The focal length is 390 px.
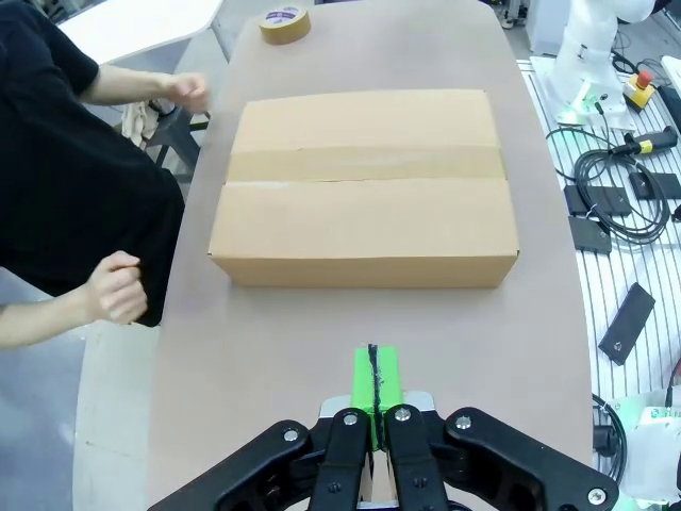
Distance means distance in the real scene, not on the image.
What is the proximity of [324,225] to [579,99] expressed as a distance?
2.299ft

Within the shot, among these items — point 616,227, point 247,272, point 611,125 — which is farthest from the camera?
point 611,125

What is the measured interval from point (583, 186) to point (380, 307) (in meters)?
0.51

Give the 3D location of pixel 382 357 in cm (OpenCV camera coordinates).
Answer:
(1.6, 3.6, 13.7)

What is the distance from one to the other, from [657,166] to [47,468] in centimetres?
260.5

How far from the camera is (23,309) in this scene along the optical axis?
1.425 ft

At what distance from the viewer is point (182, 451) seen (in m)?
0.45

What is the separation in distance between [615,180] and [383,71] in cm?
53.6

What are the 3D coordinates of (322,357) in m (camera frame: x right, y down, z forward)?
(-0.019, 0.123, 0.475)

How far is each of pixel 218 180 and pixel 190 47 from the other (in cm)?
223.1

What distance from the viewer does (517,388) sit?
0.42m

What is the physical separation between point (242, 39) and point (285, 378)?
745 mm

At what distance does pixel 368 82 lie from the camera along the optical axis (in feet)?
2.14

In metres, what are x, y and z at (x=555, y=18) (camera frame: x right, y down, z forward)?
(1.177, -1.300, 1.549)

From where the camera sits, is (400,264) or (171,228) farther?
(171,228)

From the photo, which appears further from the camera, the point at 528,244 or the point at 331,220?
the point at 528,244

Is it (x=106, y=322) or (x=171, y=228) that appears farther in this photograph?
(x=106, y=322)

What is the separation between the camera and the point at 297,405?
455 mm

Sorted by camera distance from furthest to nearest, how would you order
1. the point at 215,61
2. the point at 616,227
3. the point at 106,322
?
the point at 215,61 > the point at 106,322 > the point at 616,227

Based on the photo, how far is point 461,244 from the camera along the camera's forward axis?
39.7cm

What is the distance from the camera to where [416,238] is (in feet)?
1.34

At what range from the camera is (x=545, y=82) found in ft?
2.52

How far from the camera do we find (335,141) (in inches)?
18.61
